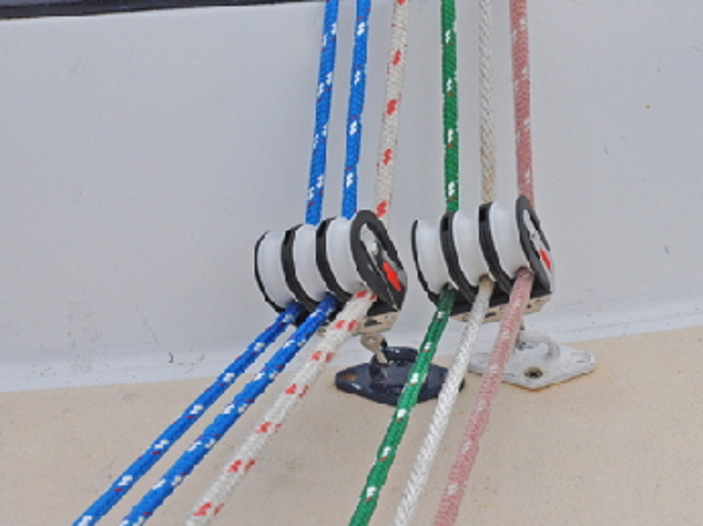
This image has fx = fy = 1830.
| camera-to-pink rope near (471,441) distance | 3.5 ft |
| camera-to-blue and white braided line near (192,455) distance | 3.6 ft |
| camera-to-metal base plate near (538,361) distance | 4.4 ft |
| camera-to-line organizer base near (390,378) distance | 4.3 ft |
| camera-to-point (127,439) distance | 4.3 ft |
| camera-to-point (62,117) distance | 4.4 ft |
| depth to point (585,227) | 4.6 ft |
